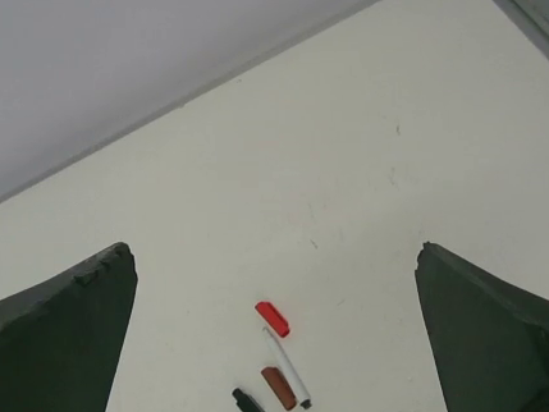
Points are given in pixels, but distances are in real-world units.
| the spot at <442, 360>–the spot at <64, 303> distance | 3.6 in. |
| real distance the spot at <18, 91> to the spot at <141, 257> | 10.8 in. |
| the spot at <287, 360> or the spot at <64, 303> in front | The spot at <64, 303>. |
| the spot at <364, 169> z-depth | 20.5 in. |
| the spot at <141, 257>/the spot at <465, 332> farther from lens | The spot at <141, 257>. |
| camera range to the spot at <442, 360> | 5.0 in. |
| measured depth of the spot at <18, 91> | 25.0 in. |
| direct distance the spot at <465, 332>–the spot at <364, 169> | 16.4 in. |
